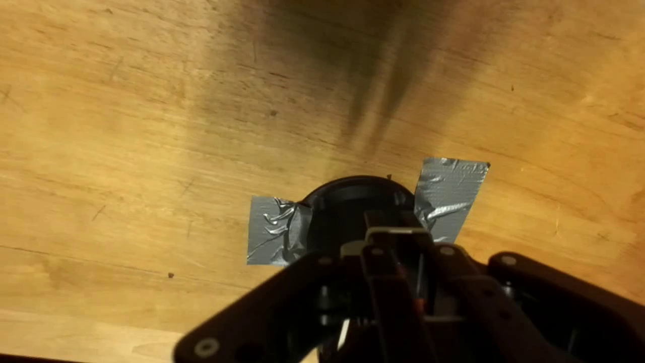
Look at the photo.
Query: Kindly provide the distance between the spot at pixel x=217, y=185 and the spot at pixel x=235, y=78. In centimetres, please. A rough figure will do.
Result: Around 8 centimeters
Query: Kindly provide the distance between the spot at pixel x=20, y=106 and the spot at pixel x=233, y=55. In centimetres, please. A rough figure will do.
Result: Around 13 centimeters
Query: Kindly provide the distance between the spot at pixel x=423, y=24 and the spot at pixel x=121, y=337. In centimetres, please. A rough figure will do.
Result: Around 36 centimeters
